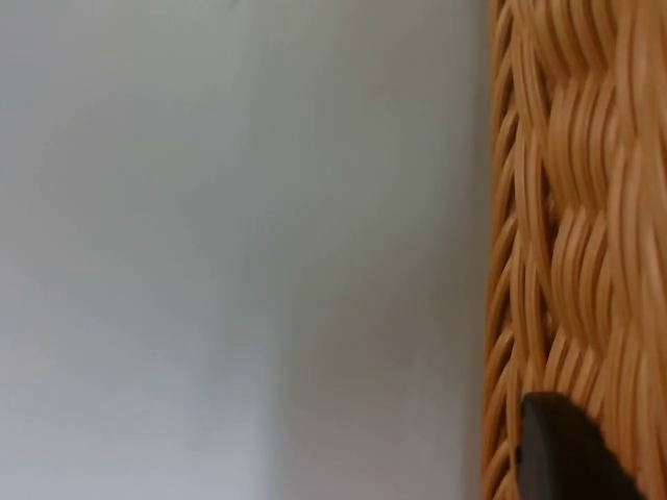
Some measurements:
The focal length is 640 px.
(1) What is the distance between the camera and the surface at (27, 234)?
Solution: 137 mm.
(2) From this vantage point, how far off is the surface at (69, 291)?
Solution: 141 mm.
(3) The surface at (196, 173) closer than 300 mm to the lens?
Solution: Yes.
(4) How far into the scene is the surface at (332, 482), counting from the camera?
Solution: 169 mm.
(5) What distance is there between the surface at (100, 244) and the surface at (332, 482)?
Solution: 85 mm.
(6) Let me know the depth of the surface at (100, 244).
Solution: 143 mm.
